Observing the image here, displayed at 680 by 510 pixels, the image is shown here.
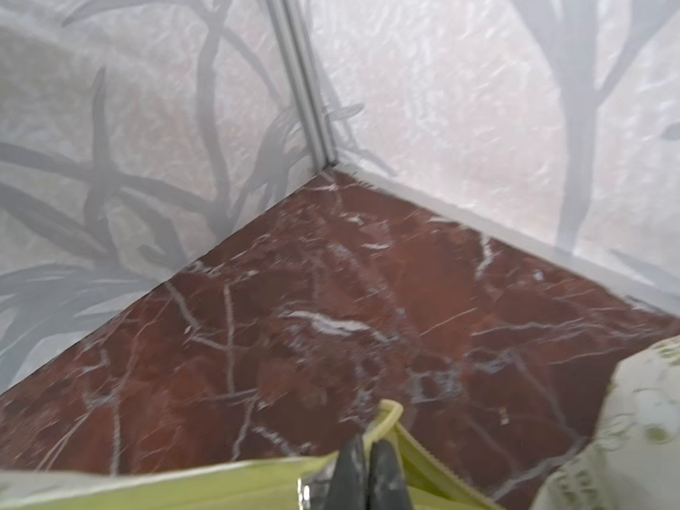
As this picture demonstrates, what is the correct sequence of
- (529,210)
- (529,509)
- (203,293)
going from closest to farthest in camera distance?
(529,509) < (529,210) < (203,293)

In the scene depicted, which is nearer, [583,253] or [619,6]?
[619,6]

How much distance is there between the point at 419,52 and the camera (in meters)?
0.422

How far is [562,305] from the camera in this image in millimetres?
354

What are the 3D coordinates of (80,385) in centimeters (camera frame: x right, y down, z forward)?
(-26.3, 12.2, 43.1)

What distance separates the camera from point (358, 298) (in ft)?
1.374

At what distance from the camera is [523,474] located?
27.4 cm

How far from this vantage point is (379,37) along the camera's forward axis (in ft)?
1.482

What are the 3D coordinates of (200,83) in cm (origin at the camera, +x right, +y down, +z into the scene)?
(-18.0, -20.8, 51.6)

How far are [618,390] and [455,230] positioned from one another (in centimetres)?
22.7

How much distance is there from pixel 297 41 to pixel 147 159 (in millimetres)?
250

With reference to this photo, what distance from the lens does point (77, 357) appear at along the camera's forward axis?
45.9cm

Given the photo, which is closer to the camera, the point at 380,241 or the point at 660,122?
the point at 660,122

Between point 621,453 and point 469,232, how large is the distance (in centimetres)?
25.4

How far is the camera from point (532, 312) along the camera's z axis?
0.356 meters

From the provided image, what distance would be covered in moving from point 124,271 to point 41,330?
0.108 m

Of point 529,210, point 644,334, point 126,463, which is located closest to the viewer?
point 644,334

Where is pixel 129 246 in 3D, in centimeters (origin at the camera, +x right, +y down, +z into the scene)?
(-27.4, -1.2, 54.0)

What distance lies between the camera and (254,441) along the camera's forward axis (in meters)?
0.340

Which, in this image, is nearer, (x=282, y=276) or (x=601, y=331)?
(x=601, y=331)

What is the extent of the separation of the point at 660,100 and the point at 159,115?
517 millimetres

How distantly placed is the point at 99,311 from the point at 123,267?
0.199 ft

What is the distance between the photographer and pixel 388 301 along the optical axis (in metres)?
0.408
